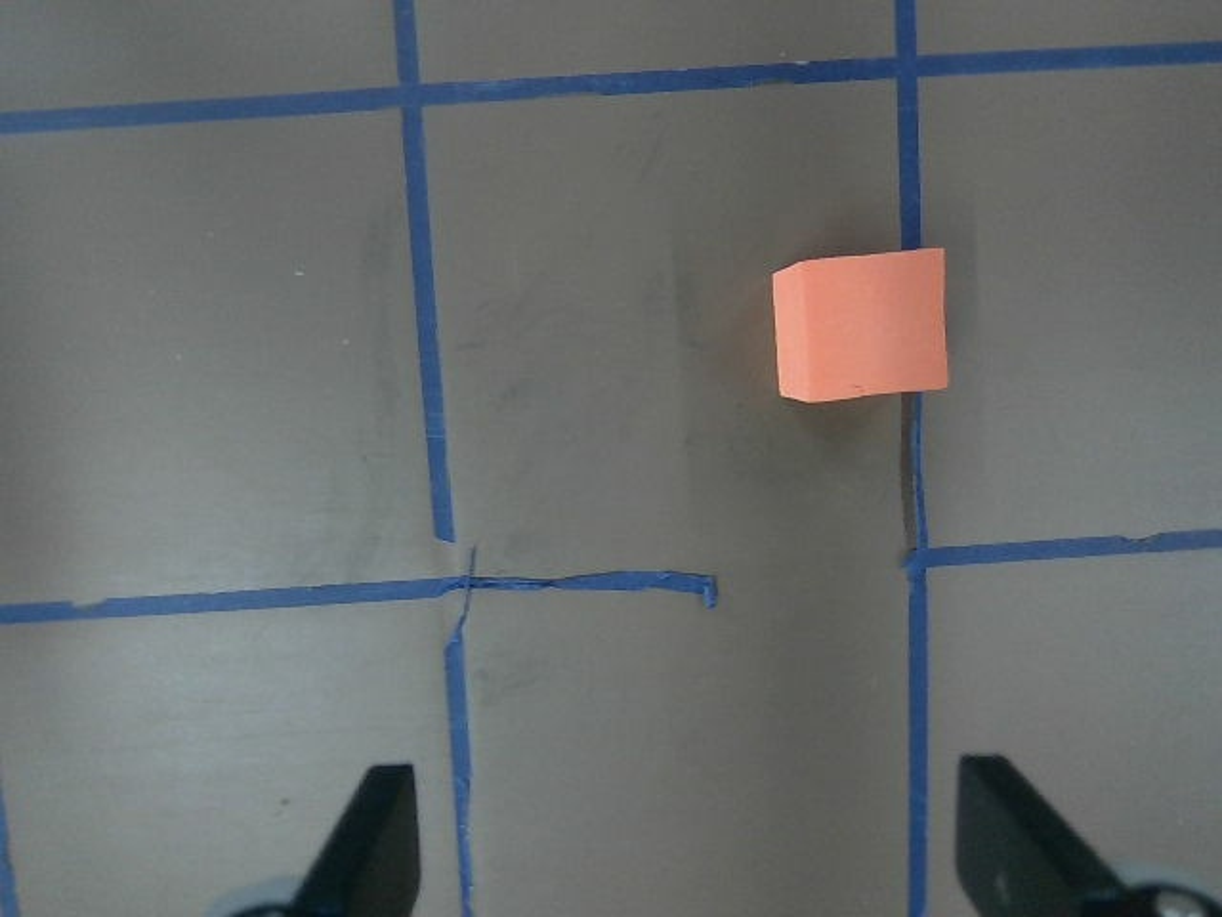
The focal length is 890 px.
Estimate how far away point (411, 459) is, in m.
0.441
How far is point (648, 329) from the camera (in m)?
0.435
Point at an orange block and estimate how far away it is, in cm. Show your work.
Pixel: (863, 316)
Endpoints: (855, 257), (869, 394)
Span in the image = sqrt((869 - 855)^2 + (394 - 257)^2) = 138 px
True span ≈ 5.8 cm
Distance from the camera = focal length * true span / span in the image = 890 * 5.8 / 138 = 37.4 cm
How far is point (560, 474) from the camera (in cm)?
44.3
